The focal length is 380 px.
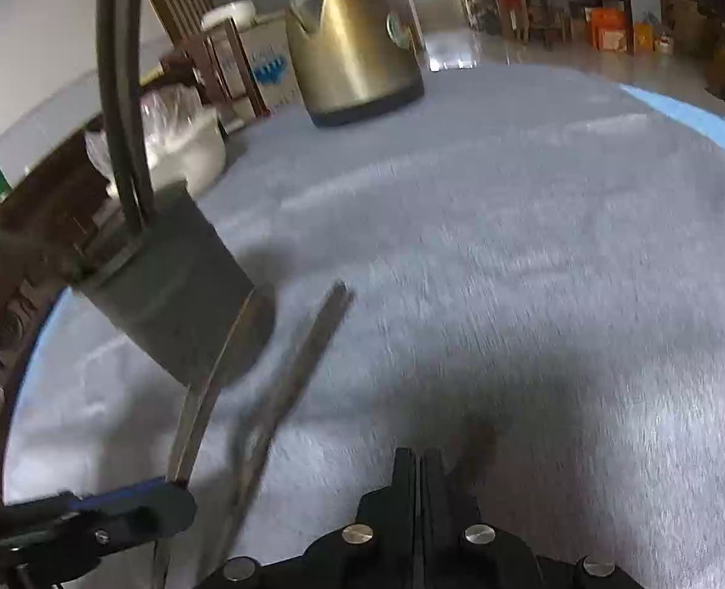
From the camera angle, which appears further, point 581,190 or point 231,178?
point 231,178

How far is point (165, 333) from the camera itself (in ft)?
0.550

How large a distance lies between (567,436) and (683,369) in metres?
0.061

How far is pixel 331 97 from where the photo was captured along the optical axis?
0.428 metres

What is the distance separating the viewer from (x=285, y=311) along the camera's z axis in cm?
23.0

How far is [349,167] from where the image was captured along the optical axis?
354mm

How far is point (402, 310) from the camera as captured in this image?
0.660 ft

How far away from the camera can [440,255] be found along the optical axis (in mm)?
225

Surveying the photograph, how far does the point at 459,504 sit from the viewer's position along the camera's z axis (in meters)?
0.080

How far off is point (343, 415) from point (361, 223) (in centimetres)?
15.5

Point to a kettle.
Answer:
(352, 43)

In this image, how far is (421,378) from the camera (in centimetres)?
16.6

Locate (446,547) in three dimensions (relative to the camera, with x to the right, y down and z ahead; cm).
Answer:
(1.6, 5.2, 6.5)

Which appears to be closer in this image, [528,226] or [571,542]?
[571,542]

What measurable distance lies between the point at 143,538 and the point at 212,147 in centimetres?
49.5

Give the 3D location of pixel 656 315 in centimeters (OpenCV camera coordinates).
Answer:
(13.7, 0.4, 14.2)

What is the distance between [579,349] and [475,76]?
1.577 feet

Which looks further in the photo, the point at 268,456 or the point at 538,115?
the point at 538,115
